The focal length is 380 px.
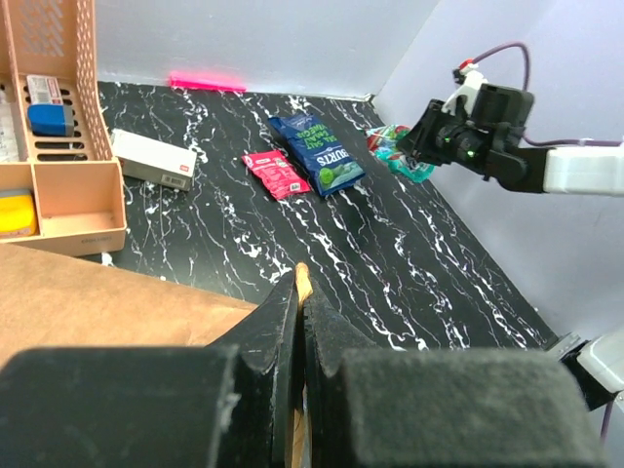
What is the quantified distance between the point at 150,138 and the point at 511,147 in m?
0.527

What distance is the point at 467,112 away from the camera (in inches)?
23.10

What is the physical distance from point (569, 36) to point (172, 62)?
729mm

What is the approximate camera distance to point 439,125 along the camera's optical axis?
606 millimetres

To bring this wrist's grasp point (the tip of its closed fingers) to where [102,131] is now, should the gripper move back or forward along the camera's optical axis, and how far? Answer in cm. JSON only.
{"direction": "forward", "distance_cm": 31.9}

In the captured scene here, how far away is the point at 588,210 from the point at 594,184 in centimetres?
32.6

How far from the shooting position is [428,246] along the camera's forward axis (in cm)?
73.9

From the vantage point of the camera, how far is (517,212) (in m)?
0.803

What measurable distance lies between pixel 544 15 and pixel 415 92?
0.307 m

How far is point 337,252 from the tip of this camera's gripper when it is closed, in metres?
0.477

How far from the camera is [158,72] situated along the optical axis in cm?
69.1

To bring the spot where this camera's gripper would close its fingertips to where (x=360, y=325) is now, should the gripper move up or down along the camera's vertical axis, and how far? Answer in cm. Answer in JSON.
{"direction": "down", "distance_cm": 10.8}

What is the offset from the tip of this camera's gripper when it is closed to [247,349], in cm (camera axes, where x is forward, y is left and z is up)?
(-7.1, 1.0, -0.4)

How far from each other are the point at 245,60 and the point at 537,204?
0.660m

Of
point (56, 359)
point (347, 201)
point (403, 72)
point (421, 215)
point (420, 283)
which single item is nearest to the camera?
point (56, 359)

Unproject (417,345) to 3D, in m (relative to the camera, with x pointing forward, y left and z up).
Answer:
(0.574, -0.170, -0.164)

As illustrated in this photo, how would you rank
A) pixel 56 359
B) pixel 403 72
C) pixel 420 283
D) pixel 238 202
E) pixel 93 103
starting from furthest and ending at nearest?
pixel 403 72 → pixel 420 283 → pixel 238 202 → pixel 93 103 → pixel 56 359

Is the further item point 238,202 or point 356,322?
point 238,202

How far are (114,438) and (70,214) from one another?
1.667 feet

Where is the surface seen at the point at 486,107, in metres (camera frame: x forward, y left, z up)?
(0.519, -0.248, 0.177)

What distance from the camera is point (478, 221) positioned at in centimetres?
87.6

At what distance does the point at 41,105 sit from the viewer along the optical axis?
518 mm

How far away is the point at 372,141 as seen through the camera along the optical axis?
728mm

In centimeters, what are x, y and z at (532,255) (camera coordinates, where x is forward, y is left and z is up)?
(79.3, -47.7, -4.0)

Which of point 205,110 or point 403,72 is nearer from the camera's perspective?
point 205,110

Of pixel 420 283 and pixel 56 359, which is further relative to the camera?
pixel 420 283

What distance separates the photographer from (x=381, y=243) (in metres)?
0.685
